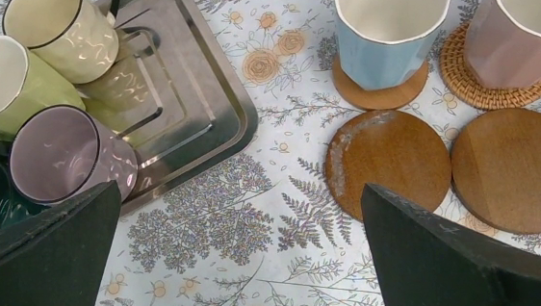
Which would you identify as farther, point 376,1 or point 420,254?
point 376,1

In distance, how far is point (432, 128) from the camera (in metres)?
0.383

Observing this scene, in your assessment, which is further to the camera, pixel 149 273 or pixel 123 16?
pixel 123 16

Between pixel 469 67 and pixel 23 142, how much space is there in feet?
1.328

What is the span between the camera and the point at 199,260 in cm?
39.1

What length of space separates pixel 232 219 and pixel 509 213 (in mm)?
239

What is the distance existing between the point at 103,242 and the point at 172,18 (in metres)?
0.390

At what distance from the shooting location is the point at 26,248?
8.4 centimetres

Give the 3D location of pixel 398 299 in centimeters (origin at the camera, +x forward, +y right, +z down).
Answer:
(11.9, 3.5, 4.1)

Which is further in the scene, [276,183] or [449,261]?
[276,183]

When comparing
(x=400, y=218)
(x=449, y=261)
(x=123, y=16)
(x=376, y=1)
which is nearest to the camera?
(x=449, y=261)

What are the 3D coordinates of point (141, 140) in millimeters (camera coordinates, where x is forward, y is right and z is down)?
(432, -138, -14)

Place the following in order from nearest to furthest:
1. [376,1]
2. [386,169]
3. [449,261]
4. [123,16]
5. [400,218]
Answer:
[449,261] → [400,218] → [376,1] → [386,169] → [123,16]

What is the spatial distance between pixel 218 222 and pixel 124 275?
0.348ft

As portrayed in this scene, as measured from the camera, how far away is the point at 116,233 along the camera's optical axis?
40.9 cm

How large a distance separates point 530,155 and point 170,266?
0.336m

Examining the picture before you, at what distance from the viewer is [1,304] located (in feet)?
0.247

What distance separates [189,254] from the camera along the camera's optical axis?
0.394 m

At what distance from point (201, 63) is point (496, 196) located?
30.9 cm

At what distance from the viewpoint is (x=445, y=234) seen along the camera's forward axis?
0.320 ft

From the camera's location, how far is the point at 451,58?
0.404m

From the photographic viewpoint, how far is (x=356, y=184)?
1.244ft

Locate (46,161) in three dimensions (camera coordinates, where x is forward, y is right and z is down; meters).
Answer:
(0.383, -0.215, 0.008)
